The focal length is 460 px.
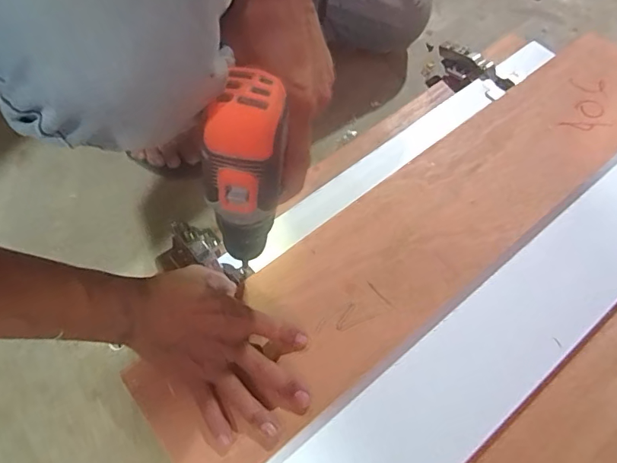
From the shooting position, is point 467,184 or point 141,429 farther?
point 467,184

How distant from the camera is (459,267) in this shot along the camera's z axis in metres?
0.443

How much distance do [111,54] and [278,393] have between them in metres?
0.289

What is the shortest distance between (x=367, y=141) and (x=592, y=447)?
0.391 m

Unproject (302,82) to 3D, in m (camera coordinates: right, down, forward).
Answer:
(-0.004, -0.098, 0.304)

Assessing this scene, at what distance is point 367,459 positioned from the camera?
394 mm

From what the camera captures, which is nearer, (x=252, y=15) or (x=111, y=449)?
(x=252, y=15)

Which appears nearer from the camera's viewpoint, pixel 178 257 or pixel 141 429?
pixel 141 429

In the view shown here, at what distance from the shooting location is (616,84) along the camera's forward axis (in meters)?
0.562

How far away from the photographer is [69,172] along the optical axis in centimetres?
56.4

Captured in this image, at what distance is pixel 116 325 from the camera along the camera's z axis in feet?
1.126

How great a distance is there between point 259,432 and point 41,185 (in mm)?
403

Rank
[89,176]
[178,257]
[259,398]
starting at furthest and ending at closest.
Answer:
[89,176] → [178,257] → [259,398]

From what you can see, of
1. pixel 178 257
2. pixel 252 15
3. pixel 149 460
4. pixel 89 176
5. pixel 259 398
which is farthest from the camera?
pixel 89 176

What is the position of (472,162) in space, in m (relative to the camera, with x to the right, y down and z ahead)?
(0.180, -0.076, 0.506)

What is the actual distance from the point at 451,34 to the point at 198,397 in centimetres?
62.2

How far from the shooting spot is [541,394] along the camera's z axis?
435 millimetres

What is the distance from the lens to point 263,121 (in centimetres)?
26.4

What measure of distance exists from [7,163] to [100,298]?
0.366 meters

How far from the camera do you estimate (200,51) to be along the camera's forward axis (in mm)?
219

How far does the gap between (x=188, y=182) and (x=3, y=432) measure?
1.019 ft

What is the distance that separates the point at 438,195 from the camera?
489 millimetres

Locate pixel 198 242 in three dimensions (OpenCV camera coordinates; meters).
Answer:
(-0.113, 0.012, 0.471)
